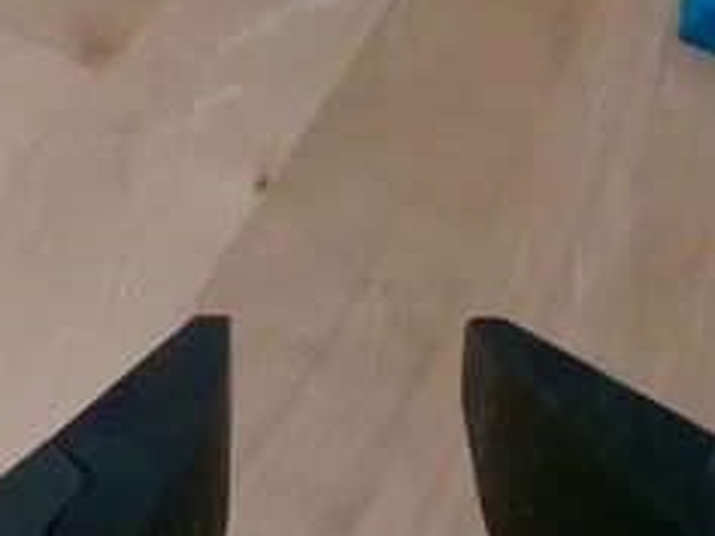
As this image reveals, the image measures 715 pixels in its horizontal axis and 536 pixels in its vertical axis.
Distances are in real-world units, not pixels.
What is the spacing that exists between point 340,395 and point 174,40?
9.4 centimetres

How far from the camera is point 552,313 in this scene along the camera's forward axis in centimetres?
21.5

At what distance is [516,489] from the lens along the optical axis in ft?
0.303

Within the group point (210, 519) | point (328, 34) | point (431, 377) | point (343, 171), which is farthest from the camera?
point (328, 34)

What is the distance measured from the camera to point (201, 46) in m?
0.227

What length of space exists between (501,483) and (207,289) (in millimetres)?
109

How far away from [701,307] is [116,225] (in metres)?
0.129

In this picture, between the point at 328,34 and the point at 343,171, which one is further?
the point at 328,34

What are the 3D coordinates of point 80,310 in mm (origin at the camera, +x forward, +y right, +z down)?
(185, -53, 8)

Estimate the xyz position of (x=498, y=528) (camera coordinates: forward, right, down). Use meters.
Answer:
(0.098, 0.013, 0.025)

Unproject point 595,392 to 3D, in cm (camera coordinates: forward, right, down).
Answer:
(8.8, 2.0, 1.0)

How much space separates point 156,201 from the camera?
0.202 meters

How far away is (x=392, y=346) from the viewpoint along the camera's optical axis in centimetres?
20.0

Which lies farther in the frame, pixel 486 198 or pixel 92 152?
pixel 486 198

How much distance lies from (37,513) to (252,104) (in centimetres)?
16.7

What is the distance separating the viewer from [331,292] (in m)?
0.202

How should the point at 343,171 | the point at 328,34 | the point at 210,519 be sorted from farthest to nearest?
1. the point at 328,34
2. the point at 343,171
3. the point at 210,519

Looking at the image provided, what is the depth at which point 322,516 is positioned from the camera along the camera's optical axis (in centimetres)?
17.8

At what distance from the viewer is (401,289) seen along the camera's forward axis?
207 millimetres

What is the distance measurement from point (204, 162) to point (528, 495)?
0.138 m

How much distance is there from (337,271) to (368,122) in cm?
4.2

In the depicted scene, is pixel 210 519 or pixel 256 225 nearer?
pixel 210 519

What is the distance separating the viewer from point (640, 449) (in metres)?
0.077
